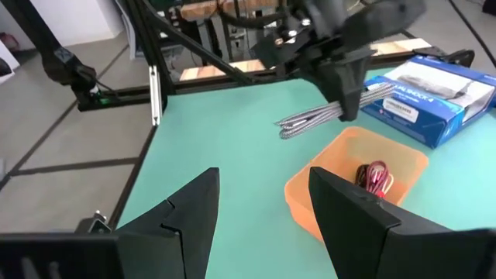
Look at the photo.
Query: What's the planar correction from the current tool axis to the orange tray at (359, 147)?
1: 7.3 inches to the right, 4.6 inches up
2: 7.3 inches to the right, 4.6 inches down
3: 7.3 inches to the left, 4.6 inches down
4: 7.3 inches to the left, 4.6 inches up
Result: 2
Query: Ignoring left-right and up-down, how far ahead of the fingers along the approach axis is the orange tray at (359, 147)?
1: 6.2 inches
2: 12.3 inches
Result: 2
